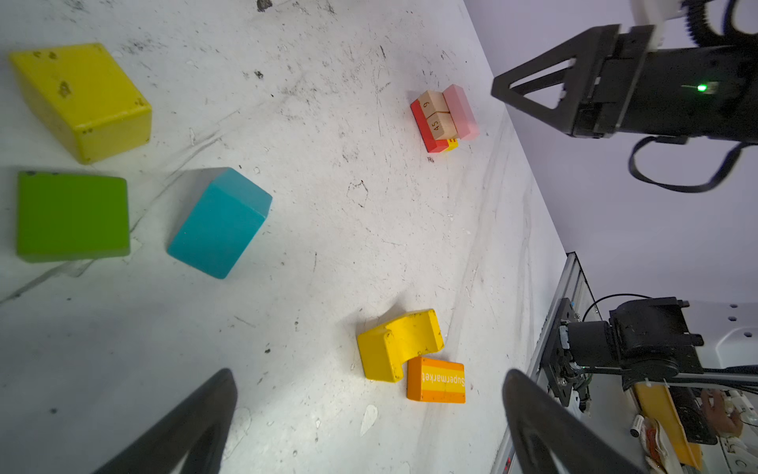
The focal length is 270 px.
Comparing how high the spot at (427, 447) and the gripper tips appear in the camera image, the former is lower.
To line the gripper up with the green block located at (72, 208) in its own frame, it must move 49 millimetres up.
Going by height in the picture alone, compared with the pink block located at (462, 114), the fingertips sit lower.
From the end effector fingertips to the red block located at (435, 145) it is 276 millimetres.
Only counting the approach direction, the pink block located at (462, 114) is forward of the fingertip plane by 278 millimetres.
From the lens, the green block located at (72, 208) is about 104 millimetres away.
